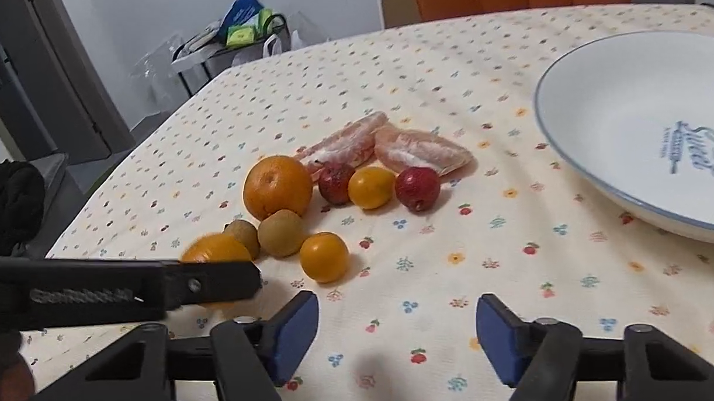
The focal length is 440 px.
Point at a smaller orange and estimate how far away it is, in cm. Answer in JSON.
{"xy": [323, 253], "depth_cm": 21.2}
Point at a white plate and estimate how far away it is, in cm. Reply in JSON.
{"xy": [713, 139], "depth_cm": 21.4}
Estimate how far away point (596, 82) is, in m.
0.261
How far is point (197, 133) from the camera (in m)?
0.430
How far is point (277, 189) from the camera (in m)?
0.247
